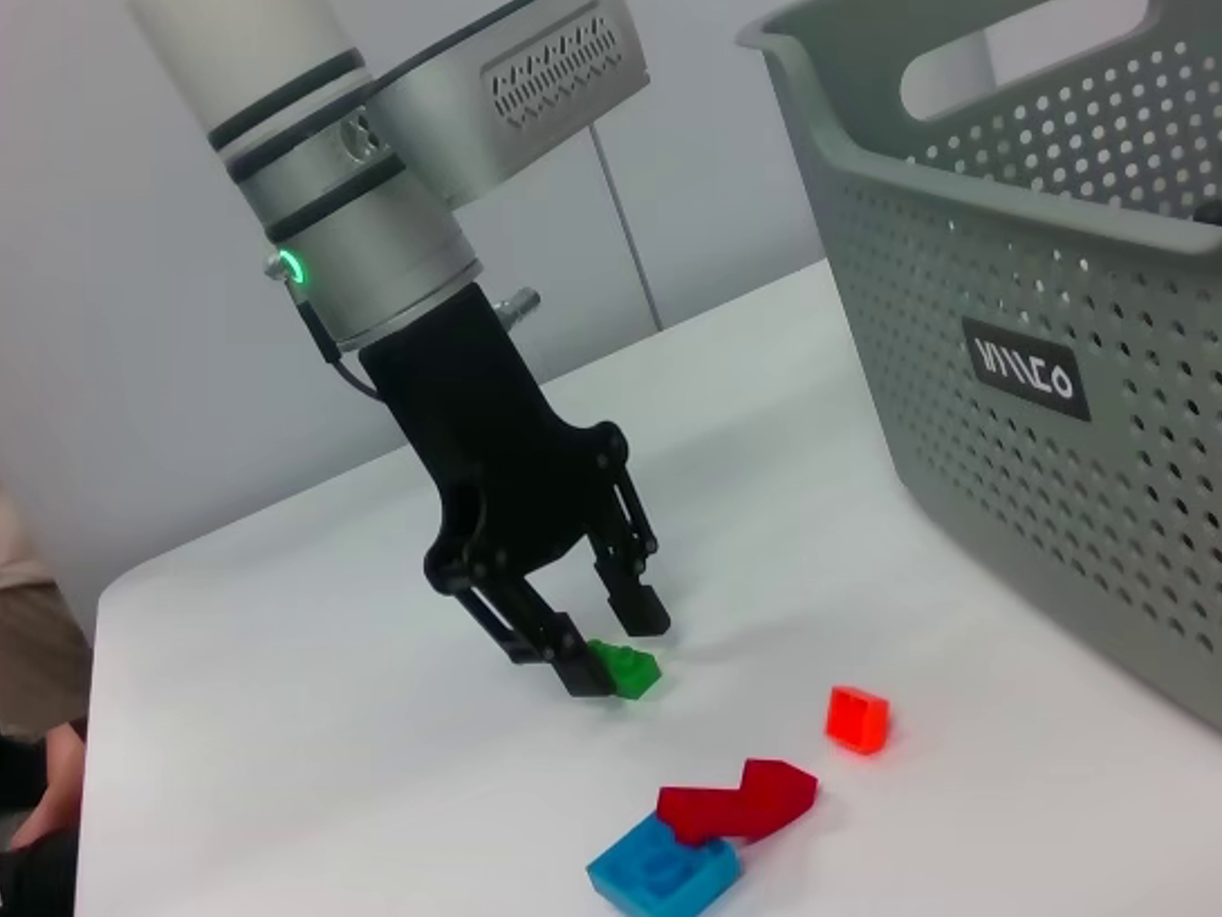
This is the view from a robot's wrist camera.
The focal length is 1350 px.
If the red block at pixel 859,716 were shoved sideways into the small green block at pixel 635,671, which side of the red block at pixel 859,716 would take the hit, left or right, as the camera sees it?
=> left
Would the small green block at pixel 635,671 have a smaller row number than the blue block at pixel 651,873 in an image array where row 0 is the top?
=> yes
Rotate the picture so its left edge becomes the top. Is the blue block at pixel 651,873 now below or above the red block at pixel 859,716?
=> above
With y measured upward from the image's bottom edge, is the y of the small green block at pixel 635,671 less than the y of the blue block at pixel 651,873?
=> no
